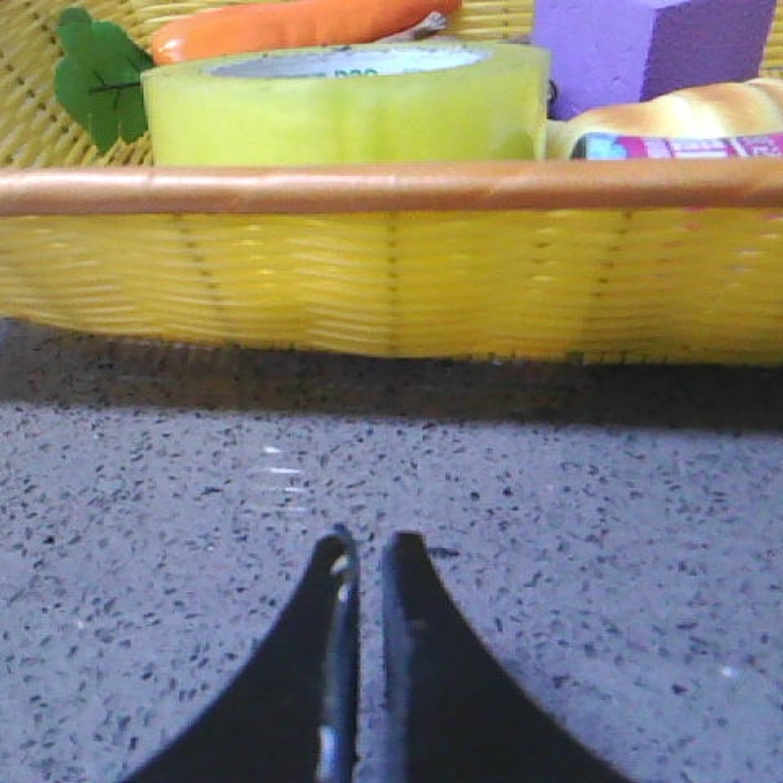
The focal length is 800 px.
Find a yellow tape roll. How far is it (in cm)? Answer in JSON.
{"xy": [343, 100], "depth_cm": 18.3}
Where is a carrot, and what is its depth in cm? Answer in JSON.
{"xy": [304, 25], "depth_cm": 33.7}
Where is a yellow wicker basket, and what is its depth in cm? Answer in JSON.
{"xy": [354, 279], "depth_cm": 17.7}
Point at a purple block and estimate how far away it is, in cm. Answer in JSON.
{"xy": [648, 41], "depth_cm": 26.6}
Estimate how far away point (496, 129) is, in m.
0.19
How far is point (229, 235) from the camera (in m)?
0.17
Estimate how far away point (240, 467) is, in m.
0.19
